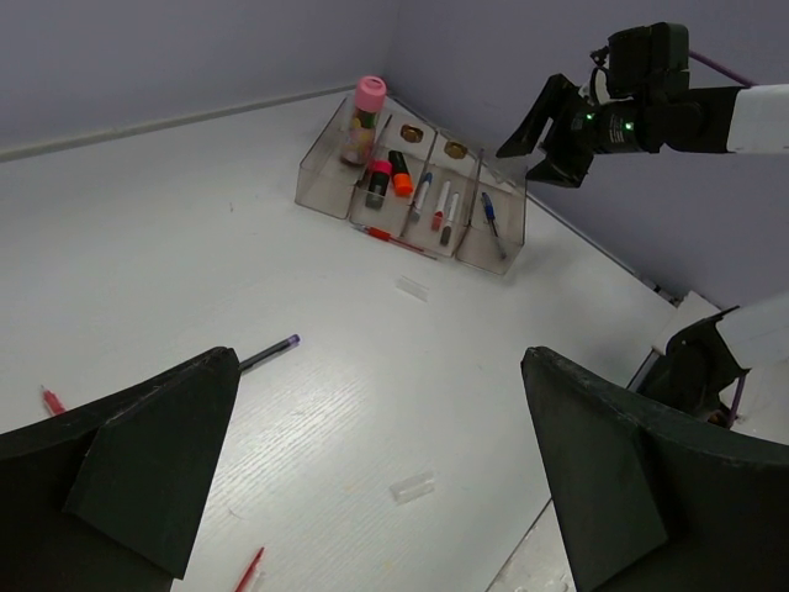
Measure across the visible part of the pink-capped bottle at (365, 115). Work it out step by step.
True size ≈ 13.0 cm
Endpoints: (354, 165), (374, 77)
Size in the image = √((374 − 354)² + (165 − 77)²) = 90 px
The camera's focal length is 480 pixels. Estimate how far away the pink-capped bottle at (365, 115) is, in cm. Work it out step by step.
Depth = focal length × true size / size in the image = 480 × 13.0 / 90 = 69.3 cm
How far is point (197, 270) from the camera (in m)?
0.539
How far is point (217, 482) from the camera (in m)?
0.399
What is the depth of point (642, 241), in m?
0.799
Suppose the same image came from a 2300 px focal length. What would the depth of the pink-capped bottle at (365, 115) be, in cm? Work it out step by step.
Depth = focal length × true size / size in the image = 2300 × 13.0 / 90 = 332.2 cm
